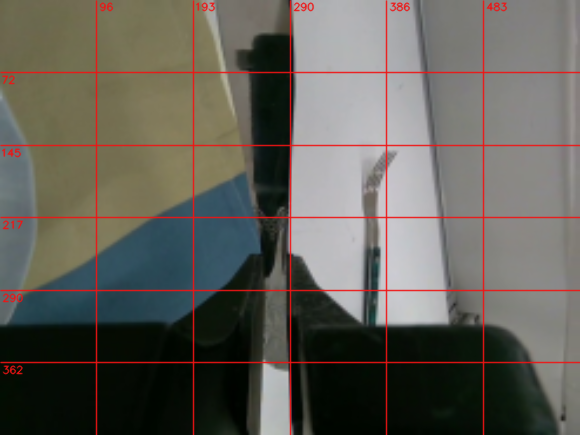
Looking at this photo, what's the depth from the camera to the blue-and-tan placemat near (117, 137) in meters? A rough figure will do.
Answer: 0.18 m
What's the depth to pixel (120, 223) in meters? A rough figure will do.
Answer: 0.19 m
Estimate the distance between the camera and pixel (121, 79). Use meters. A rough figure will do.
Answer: 0.18 m
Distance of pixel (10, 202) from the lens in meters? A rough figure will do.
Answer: 0.16 m
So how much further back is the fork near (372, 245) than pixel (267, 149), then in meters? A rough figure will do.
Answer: 0.25 m
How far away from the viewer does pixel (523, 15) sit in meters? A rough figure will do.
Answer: 0.39 m
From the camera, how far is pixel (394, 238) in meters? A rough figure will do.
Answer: 0.40 m
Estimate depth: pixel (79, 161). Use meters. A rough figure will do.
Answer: 0.17 m
